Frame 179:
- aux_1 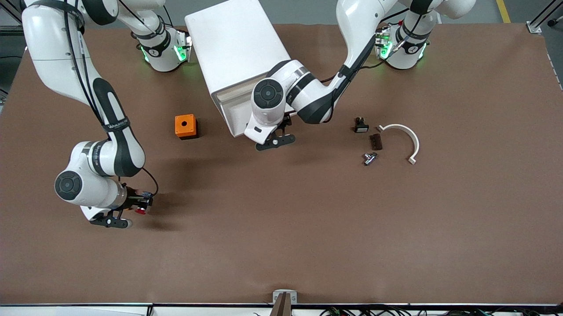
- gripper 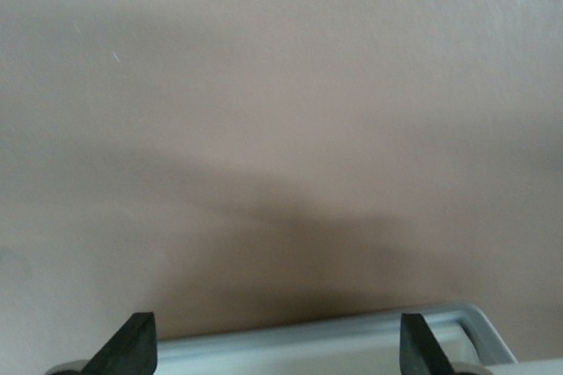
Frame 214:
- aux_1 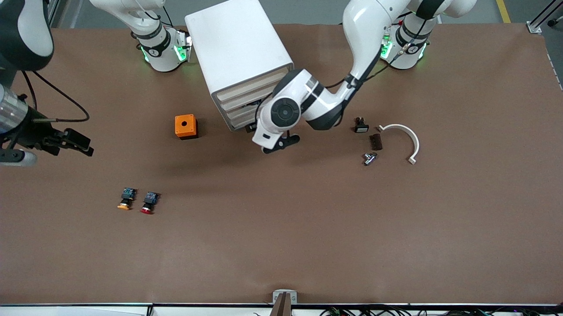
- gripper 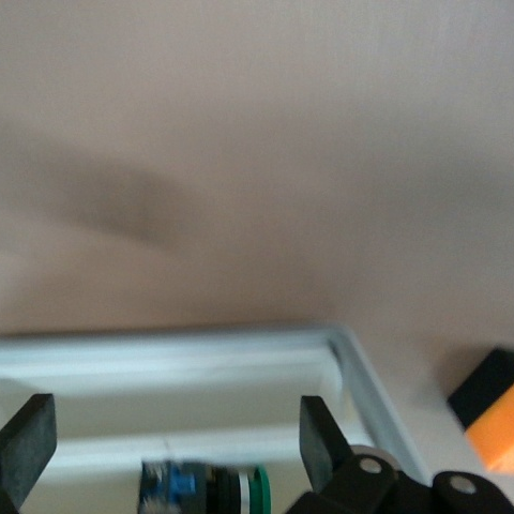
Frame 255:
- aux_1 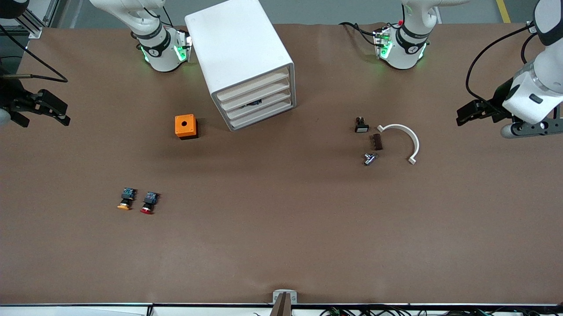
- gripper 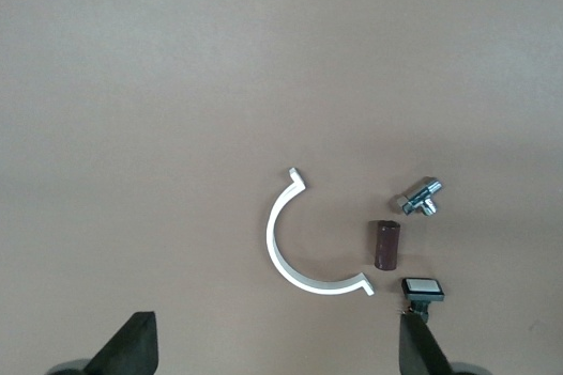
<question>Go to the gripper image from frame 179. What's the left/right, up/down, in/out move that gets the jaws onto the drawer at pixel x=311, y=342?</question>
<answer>Right: 1.6cm; down: 6.8cm; forward: 13.3cm.</answer>
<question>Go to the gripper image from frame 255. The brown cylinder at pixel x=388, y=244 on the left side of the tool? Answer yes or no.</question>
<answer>No.</answer>
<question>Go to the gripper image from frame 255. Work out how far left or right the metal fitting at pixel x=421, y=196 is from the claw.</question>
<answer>Right: 15.8cm.</answer>
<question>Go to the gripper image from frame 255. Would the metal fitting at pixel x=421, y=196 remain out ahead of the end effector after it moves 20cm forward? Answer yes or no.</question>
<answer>Yes.</answer>
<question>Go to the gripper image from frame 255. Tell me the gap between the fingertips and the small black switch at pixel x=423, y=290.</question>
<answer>Approximately 42.8cm.</answer>
